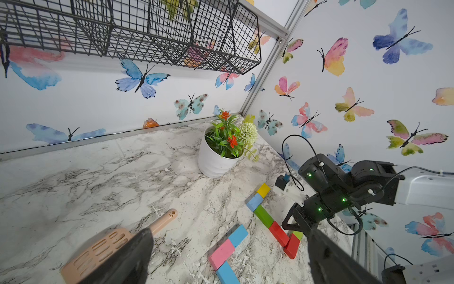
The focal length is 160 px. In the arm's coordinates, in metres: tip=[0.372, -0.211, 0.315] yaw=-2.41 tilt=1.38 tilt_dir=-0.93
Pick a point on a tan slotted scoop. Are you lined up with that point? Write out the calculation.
Tan slotted scoop: at (79, 267)
Where the gripper would land, going straight down: below the image
Error right in the image ~ -0.134 m
Error up in the image ~ 0.040 m
Image right, in the arm's axes = (cos(yaw), sin(yaw)) = (cos(-2.41), sin(-2.41)) = (-0.744, -0.668)
Image up, in the arm's axes = (-sin(yaw), cos(yaw)) = (0.668, -0.744)
Move = error right * image right + error up * image up = -0.134 * (-0.744, -0.668) + 0.040 * (0.668, -0.744) = (0.126, 0.060) m
Target = tip + move = (0.372, -0.211) + (0.126, 0.060) = (0.498, -0.151) m
Distance to move = sqrt(0.126**2 + 0.060**2) = 0.140 m
Lined up (within 0.02 m)? 0.140 >= 0.02, so no
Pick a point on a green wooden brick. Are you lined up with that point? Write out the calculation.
Green wooden brick: at (260, 212)
Where the gripper would land, going straight down: below the image
Error right in the image ~ 0.235 m
Error up in the image ~ 0.214 m
Image right, in the arm's axes = (cos(yaw), sin(yaw)) = (cos(-2.41), sin(-2.41)) = (-0.744, -0.668)
Image up, in the arm's axes = (-sin(yaw), cos(yaw)) = (0.668, -0.744)
Move = error right * image right + error up * image up = 0.235 * (-0.744, -0.668) + 0.214 * (0.668, -0.744) = (-0.032, -0.316) m
Target = tip + move = (0.372, -0.211) + (-0.032, -0.316) = (0.340, -0.527) m
Distance to move = sqrt((-0.032)**2 + (-0.316)**2) = 0.318 m
Lined up (within 0.02 m)? 0.318 >= 0.02, so no
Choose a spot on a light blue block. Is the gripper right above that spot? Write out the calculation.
Light blue block: at (238, 235)
Where the gripper would land, going straight down: below the image
Error right in the image ~ 0.155 m
Error up in the image ~ 0.139 m
Image right, in the arm's axes = (cos(yaw), sin(yaw)) = (cos(-2.41), sin(-2.41)) = (-0.744, -0.668)
Image up, in the arm's axes = (-sin(yaw), cos(yaw)) = (0.668, -0.744)
Move = error right * image right + error up * image up = 0.155 * (-0.744, -0.668) + 0.139 * (0.668, -0.744) = (-0.022, -0.207) m
Target = tip + move = (0.372, -0.211) + (-0.022, -0.207) = (0.350, -0.418) m
Distance to move = sqrt((-0.022)**2 + (-0.207)**2) = 0.208 m
Lined up (within 0.02 m)? 0.208 >= 0.02, so no
